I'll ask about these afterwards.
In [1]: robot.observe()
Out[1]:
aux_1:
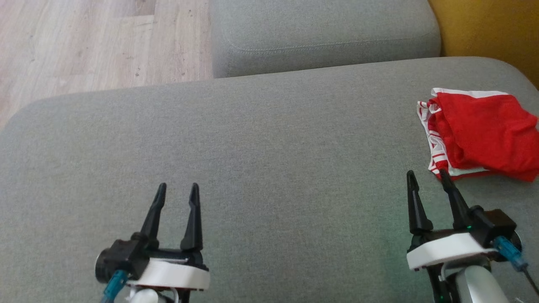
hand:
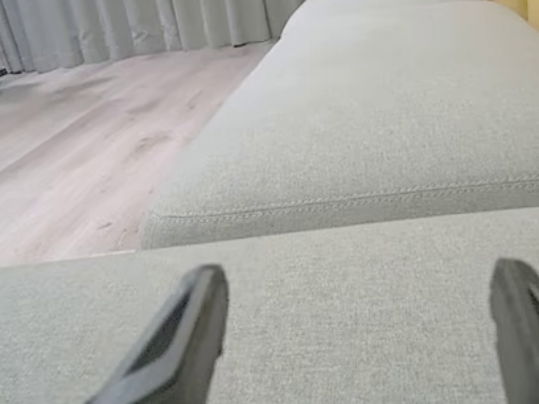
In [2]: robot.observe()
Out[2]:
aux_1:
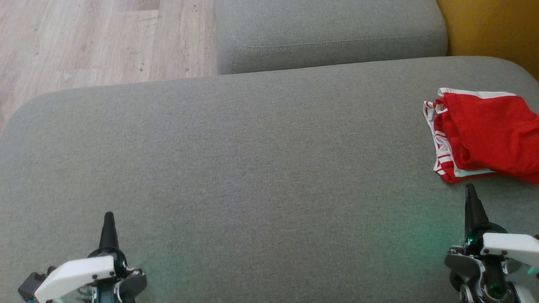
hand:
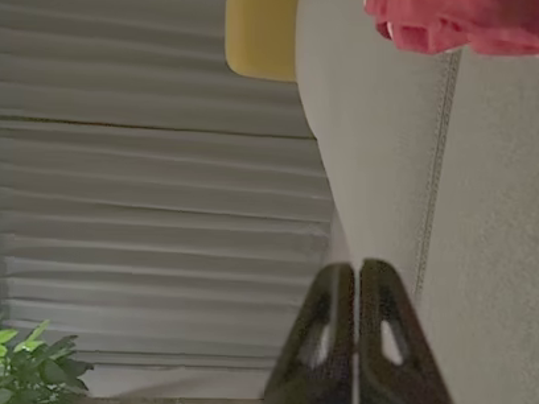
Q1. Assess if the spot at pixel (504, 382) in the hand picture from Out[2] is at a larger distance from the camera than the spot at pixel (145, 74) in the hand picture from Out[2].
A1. no

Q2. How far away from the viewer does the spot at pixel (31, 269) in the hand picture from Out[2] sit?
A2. In camera coordinates, the spot at pixel (31, 269) in the hand picture from Out[2] has a depth of 408.3cm.

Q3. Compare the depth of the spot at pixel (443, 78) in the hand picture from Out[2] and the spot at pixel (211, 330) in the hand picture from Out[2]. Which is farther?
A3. Between the spot at pixel (211, 330) in the hand picture from Out[2] and the spot at pixel (443, 78) in the hand picture from Out[2], the one that lies farther from the camera is the spot at pixel (211, 330) in the hand picture from Out[2].

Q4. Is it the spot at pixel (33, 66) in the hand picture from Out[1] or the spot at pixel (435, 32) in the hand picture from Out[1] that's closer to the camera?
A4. Between the spot at pixel (435, 32) in the hand picture from Out[1] and the spot at pixel (33, 66) in the hand picture from Out[1], the nearer to the camera turns out to be the spot at pixel (435, 32) in the hand picture from Out[1].

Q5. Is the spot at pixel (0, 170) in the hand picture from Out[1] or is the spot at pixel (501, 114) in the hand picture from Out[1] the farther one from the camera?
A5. Comparing the spot at pixel (0, 170) in the hand picture from Out[1] with the spot at pixel (501, 114) in the hand picture from Out[1], the object at greater depth is the spot at pixel (0, 170) in the hand picture from Out[1].

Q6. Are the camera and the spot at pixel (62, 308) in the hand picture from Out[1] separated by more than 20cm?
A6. yes

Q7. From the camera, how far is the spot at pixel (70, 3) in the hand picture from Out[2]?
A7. The spot at pixel (70, 3) in the hand picture from Out[2] sits 361.1cm from the camera.

